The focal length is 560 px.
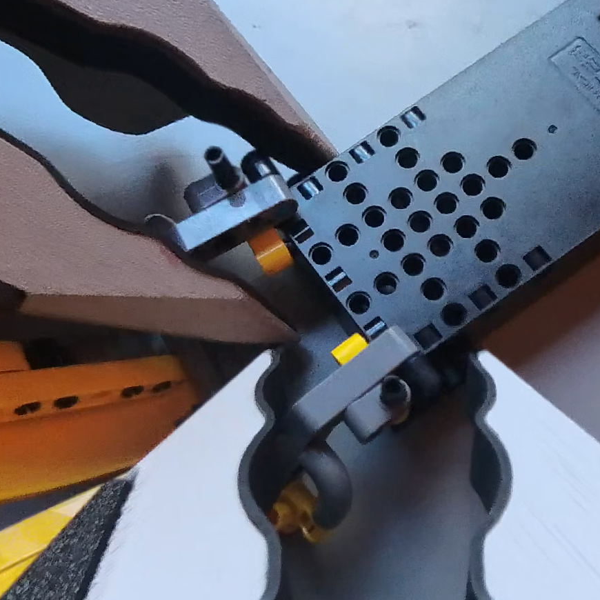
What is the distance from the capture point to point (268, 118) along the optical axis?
14.5 centimetres

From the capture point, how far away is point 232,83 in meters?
0.14

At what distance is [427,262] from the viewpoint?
0.450ft

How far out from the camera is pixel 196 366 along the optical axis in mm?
162

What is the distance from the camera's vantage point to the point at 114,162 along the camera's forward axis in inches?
7.71

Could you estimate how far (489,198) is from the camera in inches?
5.53

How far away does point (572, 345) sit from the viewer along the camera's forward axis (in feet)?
0.47

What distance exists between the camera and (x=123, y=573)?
73 millimetres

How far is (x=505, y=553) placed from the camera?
0.07 metres

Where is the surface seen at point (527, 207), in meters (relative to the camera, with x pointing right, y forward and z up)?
(0.057, 0.137, 0.021)
